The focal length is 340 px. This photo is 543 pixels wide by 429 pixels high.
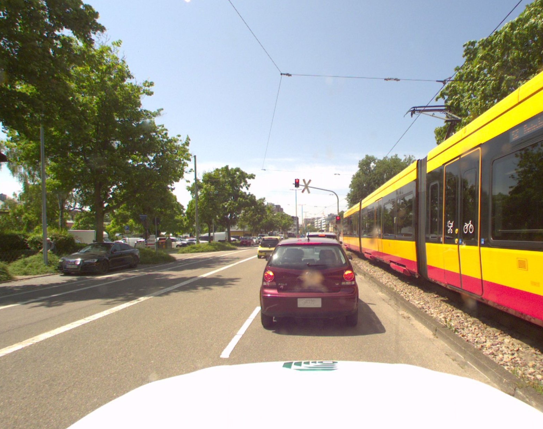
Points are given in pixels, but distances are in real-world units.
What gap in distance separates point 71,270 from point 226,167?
36667mm

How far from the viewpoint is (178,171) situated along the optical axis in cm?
2505

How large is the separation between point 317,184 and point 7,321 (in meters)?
25.4

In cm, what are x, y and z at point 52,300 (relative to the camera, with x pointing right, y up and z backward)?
(-551, -220, -916)

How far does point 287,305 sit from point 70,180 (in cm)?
1931

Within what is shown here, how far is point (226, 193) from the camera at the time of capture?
43.8m

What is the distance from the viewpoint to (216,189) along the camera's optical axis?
44571 mm

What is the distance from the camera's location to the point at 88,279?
14.6 metres

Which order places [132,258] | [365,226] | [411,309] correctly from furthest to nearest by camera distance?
[132,258] → [365,226] → [411,309]

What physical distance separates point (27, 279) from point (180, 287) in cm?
856

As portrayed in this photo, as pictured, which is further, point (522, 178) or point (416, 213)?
point (416, 213)

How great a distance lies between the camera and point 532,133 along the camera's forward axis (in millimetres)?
3834

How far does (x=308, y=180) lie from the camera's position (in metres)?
29.8

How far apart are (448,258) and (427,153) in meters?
2.62

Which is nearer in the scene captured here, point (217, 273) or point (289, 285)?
point (289, 285)

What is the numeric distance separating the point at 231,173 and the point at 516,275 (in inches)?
1923

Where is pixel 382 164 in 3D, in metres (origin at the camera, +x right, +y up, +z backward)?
(22.99, 9.98, -67.71)

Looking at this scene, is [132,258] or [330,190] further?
[330,190]

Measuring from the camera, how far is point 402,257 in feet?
32.0

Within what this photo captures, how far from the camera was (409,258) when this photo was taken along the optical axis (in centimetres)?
891

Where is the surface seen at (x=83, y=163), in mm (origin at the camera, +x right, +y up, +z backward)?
(-10838, 2867, -21270)

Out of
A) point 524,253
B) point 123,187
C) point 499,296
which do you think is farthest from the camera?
point 123,187

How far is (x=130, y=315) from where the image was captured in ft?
22.2
